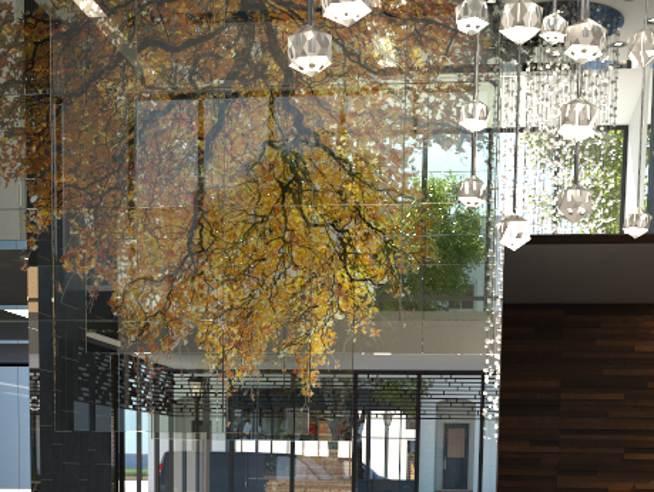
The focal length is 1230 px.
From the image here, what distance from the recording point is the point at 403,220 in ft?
21.0

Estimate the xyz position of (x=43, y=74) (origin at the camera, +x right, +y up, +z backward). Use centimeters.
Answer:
(-144, 83, -678)

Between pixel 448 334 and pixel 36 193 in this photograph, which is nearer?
pixel 36 193

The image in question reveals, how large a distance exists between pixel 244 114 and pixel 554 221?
73.4 inches

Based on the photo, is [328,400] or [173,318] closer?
[173,318]

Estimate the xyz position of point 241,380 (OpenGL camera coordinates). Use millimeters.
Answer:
(-438, -663, -6381)

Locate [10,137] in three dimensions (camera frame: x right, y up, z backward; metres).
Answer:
(-1.63, 0.53, -6.76)

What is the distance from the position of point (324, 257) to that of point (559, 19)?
15.7 ft

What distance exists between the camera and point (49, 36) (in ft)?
22.3

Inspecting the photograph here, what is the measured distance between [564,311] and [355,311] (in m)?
4.05

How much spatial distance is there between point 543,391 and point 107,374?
14.8 feet

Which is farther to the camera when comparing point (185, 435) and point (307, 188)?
point (185, 435)

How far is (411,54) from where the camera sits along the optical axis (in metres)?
6.53

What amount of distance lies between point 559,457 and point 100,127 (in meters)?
4.88

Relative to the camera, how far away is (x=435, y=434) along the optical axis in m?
7.11

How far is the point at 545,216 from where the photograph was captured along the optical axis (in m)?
7.23

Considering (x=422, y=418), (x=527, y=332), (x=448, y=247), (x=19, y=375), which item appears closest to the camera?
(x=448, y=247)

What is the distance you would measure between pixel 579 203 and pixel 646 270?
7098mm

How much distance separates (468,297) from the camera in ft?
20.6

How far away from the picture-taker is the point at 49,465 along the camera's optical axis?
7391 mm

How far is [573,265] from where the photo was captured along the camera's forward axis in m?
8.25

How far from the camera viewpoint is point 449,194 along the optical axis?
21.0ft

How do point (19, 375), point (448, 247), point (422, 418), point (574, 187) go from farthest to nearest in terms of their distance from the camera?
point (19, 375), point (422, 418), point (448, 247), point (574, 187)
